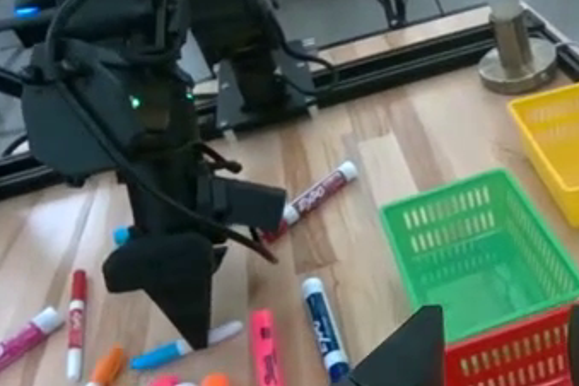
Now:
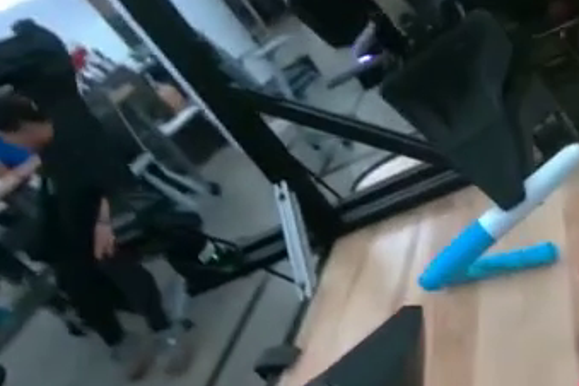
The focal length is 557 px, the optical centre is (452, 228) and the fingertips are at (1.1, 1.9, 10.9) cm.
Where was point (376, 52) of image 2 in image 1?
[41, 5]
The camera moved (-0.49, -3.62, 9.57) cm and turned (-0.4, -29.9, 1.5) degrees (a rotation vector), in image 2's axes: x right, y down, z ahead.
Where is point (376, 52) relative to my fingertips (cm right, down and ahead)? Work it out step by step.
In image 1: (41, 5)
Lens distortion: small, but the point shifts too little to triangulate reliably
Depth ≈ 25.1 cm
Right of the camera = (x - centre x) * depth / focal length = (376 - 452) * 25.1 / 557 = -3.4 cm
Down from the camera = (y - centre y) * depth / focal length = (52 - 228) * 25.1 / 557 = -7.9 cm
From the fingertips = (right, down, depth) - fingertips = (-3.4, -7.9, 25.1) - (1.1, 1.9, 10.9) = (-4.5, -9.8, 14.2) cm
Between the fingers? no
